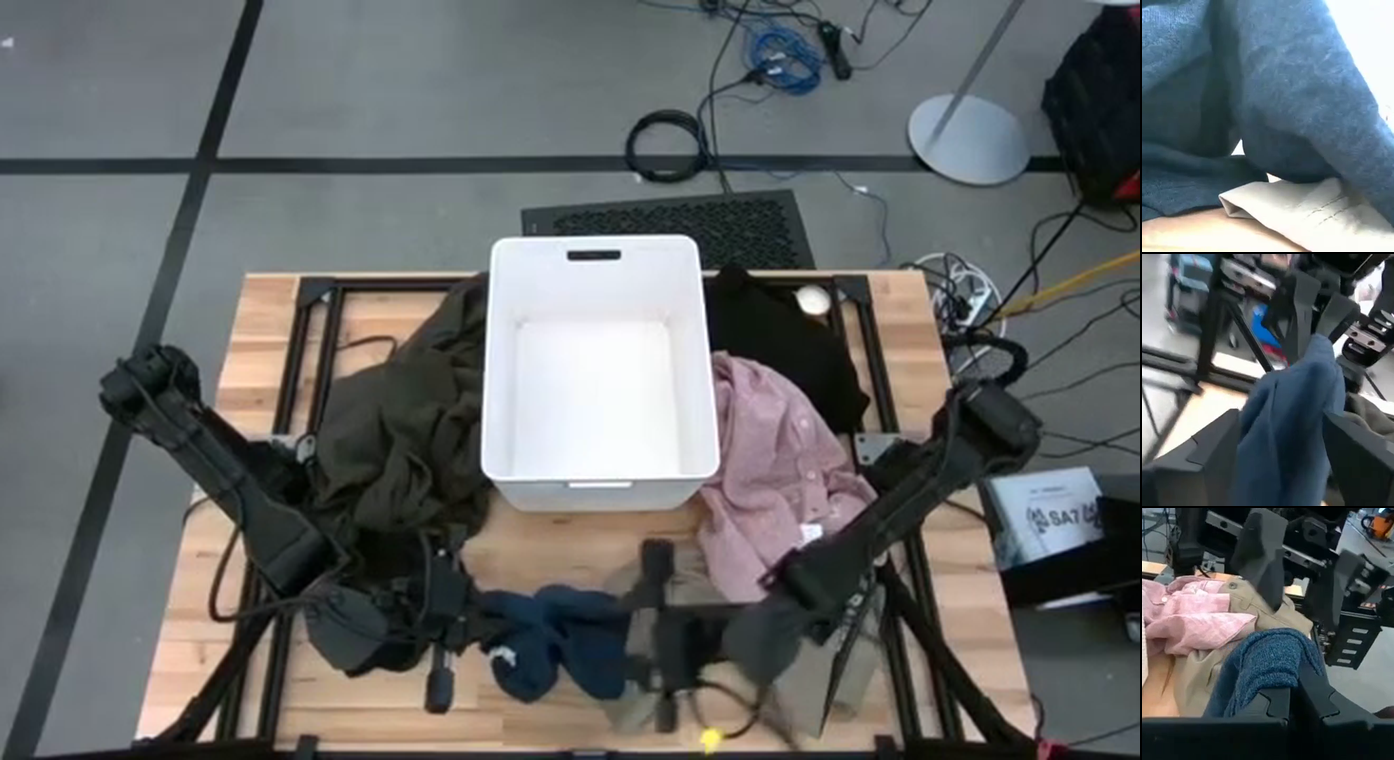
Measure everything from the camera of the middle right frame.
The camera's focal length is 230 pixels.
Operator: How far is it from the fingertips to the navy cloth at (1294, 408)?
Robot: 0.9 centimetres
